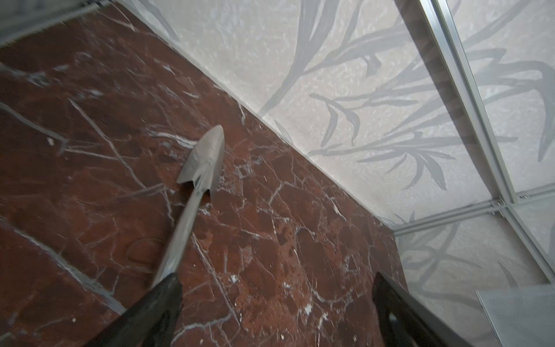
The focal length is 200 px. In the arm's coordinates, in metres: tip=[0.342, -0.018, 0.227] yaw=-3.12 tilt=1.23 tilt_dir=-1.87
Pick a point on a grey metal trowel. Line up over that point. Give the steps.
Grey metal trowel: pixel (203, 162)
Going straight down, the gripper lands at: (148, 312)
Error right in the picture ≈ 0.009 m
Error up in the picture ≈ 0.192 m
Picture right, in the arm's axes = (cos(yaw), sin(yaw)) = (cos(-3.12), sin(-3.12)) = (-1.000, -0.022)
Picture up, in the arm's axes = (-sin(yaw), cos(yaw)) = (0.022, -1.000)
Move = error right * picture right + error up * picture up = 0.009 * (-1.000, -0.022) + 0.192 * (0.022, -1.000) = (-0.005, -0.192) m
Goal = tip + move = (0.342, -0.018) + (-0.005, -0.192) = (0.337, -0.210) m
Length of the move = sqrt((-0.005)^2 + (-0.192)^2) = 0.192 m
Lined up before moving (within 0.02 m)? 0.192 >= 0.02, so no
